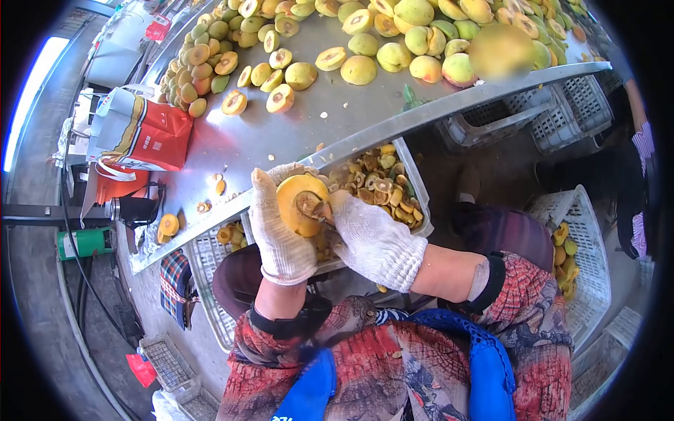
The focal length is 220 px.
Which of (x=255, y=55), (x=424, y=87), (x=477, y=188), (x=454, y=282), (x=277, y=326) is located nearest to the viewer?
(x=454, y=282)

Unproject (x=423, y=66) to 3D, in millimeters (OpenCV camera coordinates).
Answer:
(150, -234, 273)

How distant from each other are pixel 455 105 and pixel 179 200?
2.201ft

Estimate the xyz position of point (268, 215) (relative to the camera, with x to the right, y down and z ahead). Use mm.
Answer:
(-59, 6, 195)

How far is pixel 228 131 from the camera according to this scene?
1.431ft

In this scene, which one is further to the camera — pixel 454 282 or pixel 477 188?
pixel 477 188

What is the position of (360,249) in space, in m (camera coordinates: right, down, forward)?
(0.029, 0.041, 0.213)

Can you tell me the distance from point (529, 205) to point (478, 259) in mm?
601

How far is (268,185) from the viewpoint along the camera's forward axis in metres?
0.192

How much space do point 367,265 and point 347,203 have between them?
6.8cm

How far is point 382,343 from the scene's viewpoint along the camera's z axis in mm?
221

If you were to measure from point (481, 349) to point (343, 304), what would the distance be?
0.948 ft

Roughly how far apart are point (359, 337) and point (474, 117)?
0.769 m

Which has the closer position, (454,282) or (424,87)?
(454,282)

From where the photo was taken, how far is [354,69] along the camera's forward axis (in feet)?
1.001

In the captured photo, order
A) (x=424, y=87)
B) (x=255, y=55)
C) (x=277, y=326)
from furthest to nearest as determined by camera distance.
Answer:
(x=255, y=55)
(x=424, y=87)
(x=277, y=326)

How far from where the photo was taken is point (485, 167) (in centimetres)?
57.7

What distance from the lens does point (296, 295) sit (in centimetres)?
24.3

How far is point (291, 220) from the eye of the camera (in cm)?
22.6

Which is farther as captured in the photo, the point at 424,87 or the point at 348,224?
the point at 424,87

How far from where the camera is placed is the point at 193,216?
0.474 m

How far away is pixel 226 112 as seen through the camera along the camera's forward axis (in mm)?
389

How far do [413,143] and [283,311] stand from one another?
64.2 centimetres
